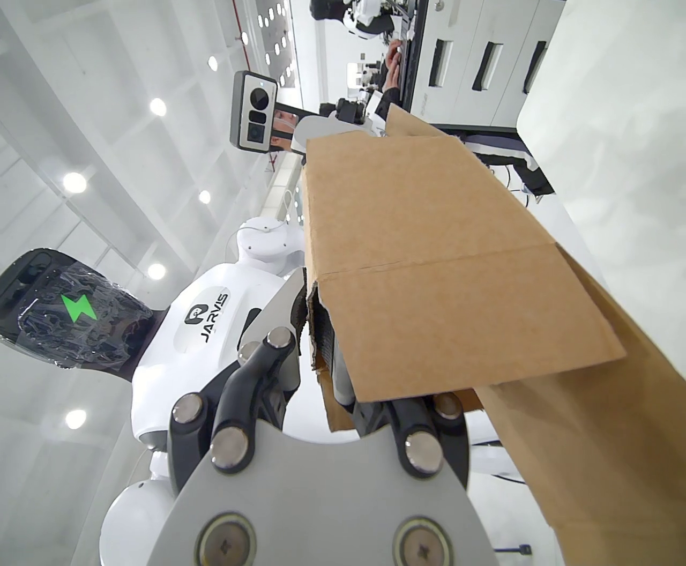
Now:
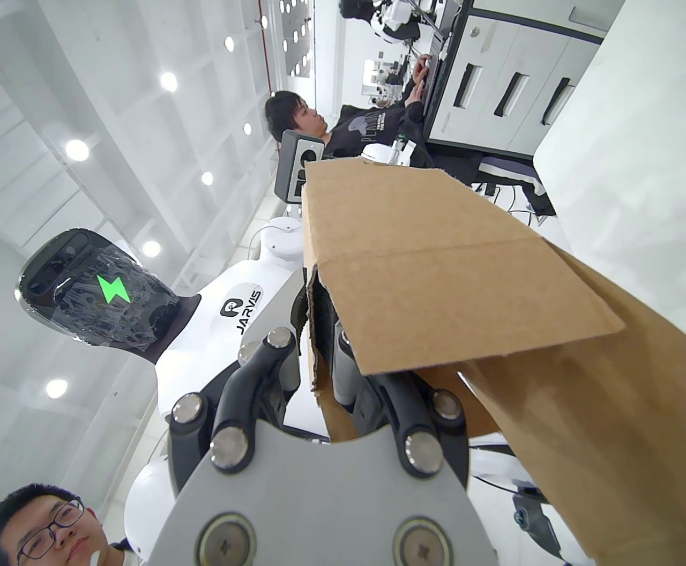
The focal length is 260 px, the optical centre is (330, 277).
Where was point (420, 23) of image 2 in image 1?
[393, 15]
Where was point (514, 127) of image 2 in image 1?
[495, 100]
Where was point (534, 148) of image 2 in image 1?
[515, 118]
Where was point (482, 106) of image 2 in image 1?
[458, 82]
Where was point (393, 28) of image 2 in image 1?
[366, 23]
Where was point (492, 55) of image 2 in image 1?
[461, 27]
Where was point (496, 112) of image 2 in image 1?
[474, 87]
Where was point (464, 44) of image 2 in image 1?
[431, 20]
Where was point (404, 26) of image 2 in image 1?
[377, 20]
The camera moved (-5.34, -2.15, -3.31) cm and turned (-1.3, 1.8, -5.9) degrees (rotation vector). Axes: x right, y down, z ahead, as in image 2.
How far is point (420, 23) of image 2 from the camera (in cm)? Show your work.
In image 1: (393, 15)
Lens distortion: too large to triangulate
Depth by eye: about 150.0 cm
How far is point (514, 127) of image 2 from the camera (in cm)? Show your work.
In image 1: (495, 100)
Lens distortion: too large to triangulate
Depth by eye: about 76.1 cm
